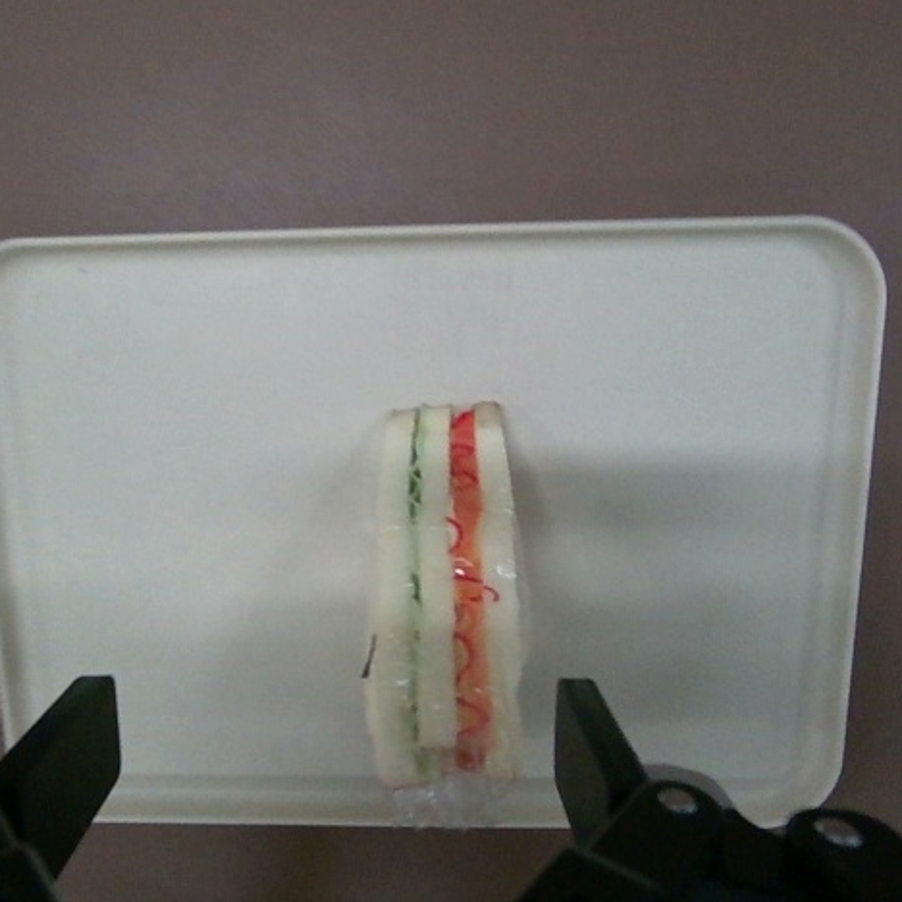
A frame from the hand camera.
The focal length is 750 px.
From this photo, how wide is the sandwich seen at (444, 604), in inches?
2.1 inches
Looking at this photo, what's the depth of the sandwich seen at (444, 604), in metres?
0.256 metres
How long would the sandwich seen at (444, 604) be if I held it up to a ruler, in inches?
5.6 inches
